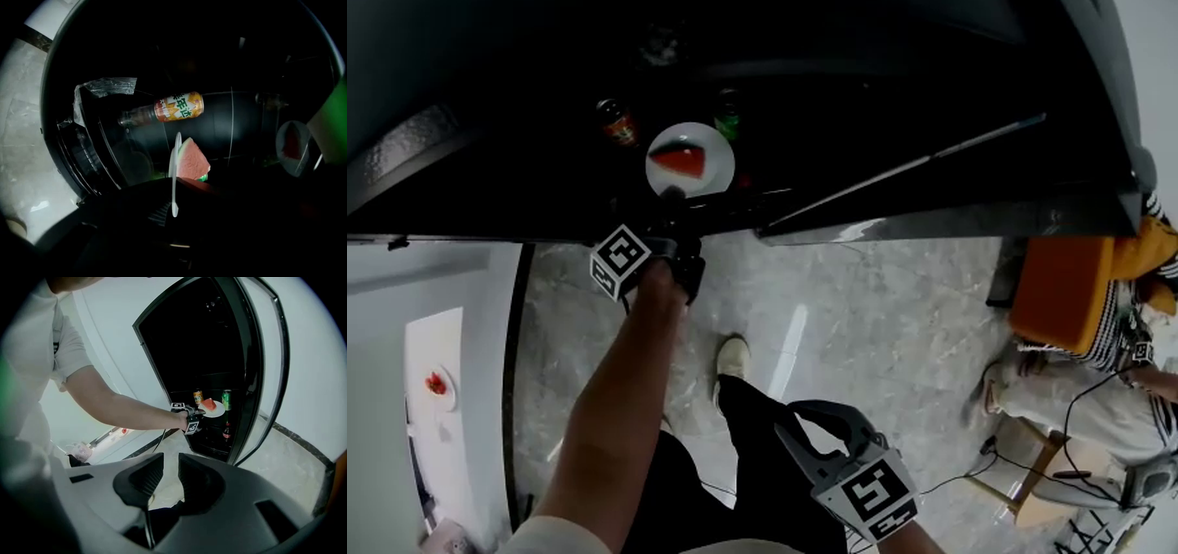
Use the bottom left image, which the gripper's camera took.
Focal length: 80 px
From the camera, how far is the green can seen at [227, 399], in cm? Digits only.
40.2
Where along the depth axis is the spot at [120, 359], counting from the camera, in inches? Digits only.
21.5
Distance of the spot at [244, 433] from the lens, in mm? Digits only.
250
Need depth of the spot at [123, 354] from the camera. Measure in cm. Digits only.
53.5
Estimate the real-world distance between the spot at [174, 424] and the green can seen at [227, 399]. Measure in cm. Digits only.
33.5
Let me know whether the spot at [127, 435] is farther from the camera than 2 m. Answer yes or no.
no
